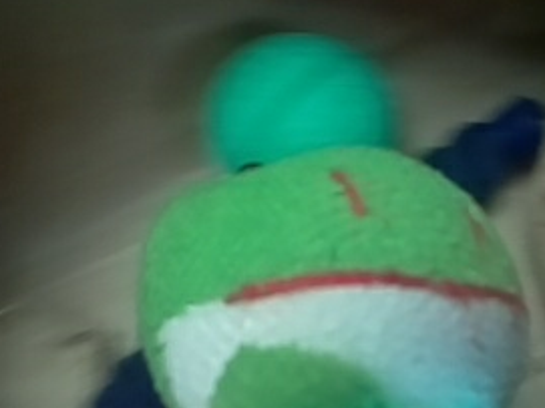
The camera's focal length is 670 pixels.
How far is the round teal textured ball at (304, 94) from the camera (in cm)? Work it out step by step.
True span ≈ 4.0 cm
Edge pixels: (207, 109), (386, 83)
Apparent span = √((386 - 207)² + (109 - 83)²) = 181 px
Depth = focal length · true span / apparent span = 670 · 4.0 / 181 = 14.8 cm
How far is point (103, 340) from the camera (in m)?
0.160
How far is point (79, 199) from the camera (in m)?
0.166
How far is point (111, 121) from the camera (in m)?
0.159
